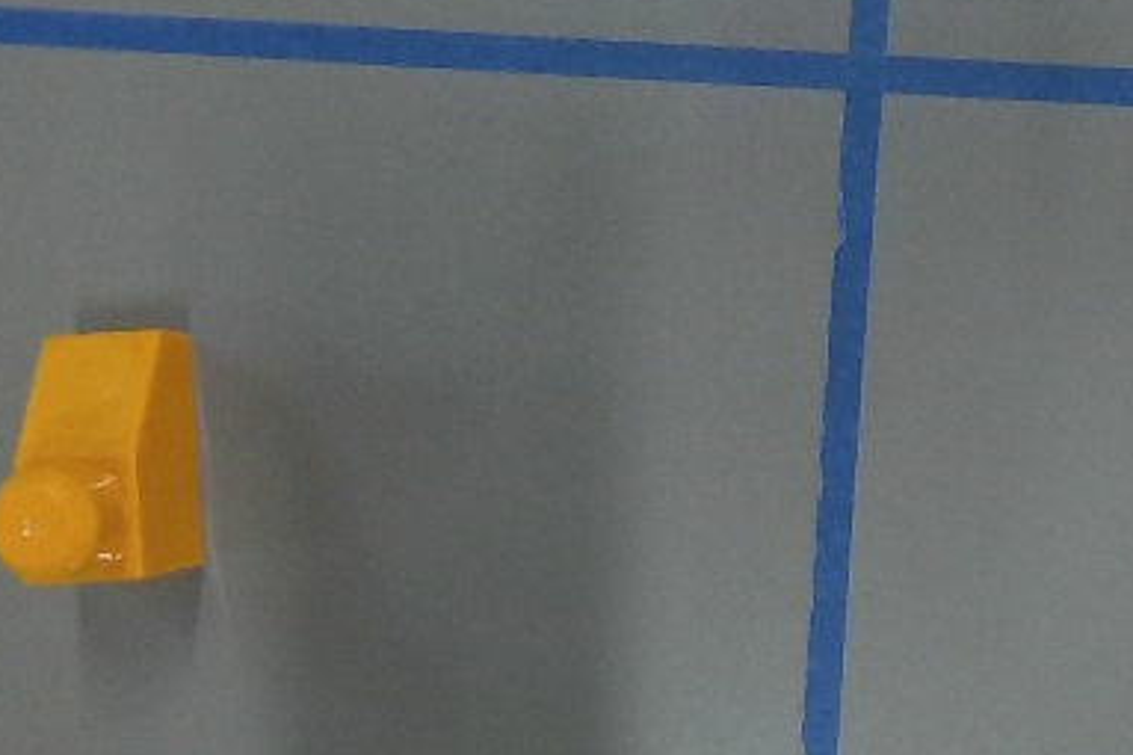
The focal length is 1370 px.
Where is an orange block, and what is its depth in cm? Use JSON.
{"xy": [102, 498], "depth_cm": 32.9}
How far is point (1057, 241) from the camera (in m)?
0.36
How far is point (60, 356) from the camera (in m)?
0.35
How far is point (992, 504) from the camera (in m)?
0.37
